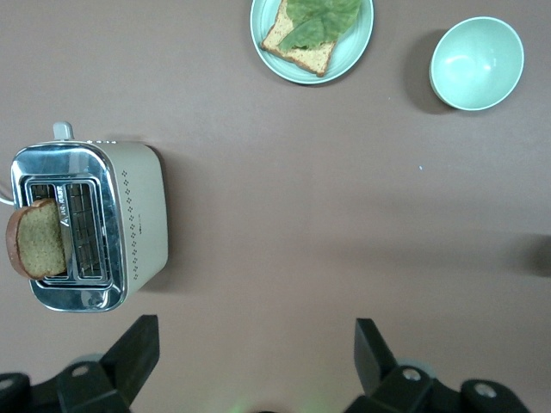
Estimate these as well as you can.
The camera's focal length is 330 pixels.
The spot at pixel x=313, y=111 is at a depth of 58.6 centimetres.
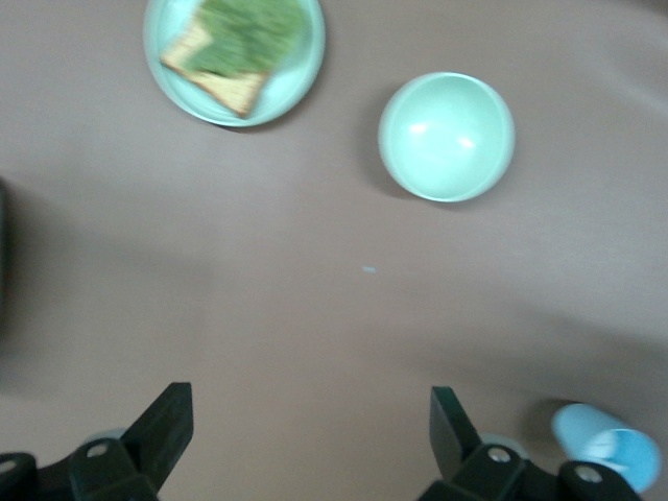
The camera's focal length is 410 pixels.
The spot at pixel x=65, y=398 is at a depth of 53.7 centimetres.
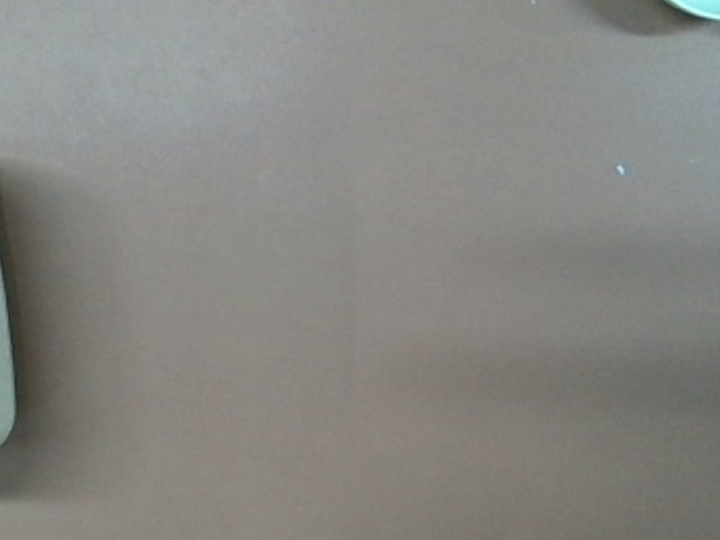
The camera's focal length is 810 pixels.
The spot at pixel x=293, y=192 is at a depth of 60.1 centimetres.
